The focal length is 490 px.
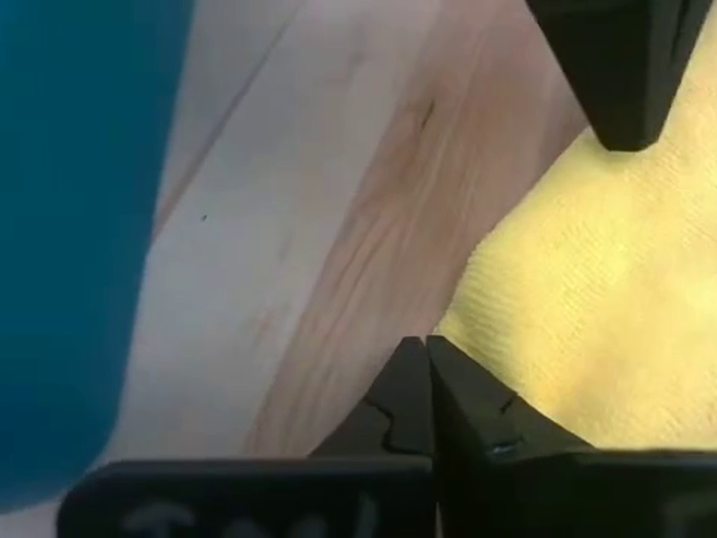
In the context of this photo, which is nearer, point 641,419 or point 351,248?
point 641,419

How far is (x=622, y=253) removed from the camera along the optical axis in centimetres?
11.4

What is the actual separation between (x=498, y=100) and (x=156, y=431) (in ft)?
0.407

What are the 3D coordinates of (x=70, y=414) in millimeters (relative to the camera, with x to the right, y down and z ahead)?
(-56, 28, 96)

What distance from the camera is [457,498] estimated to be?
0.260 ft

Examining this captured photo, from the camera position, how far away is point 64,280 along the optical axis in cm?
9.7

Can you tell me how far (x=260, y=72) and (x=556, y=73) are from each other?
8.9 centimetres

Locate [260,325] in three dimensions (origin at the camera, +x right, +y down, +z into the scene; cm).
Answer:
(-2.3, 1.3, 11.4)

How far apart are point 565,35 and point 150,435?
5.04 inches

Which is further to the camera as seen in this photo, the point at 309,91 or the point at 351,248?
the point at 309,91

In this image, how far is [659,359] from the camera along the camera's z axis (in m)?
0.105

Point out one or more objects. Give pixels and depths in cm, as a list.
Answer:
- table (342, 224): 12.5 cm

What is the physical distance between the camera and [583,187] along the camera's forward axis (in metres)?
0.121

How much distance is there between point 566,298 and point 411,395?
0.177 ft

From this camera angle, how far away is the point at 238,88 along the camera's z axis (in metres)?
0.143

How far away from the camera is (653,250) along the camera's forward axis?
11.4 cm

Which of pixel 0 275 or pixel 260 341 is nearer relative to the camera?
pixel 0 275

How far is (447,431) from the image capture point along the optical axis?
8.2cm
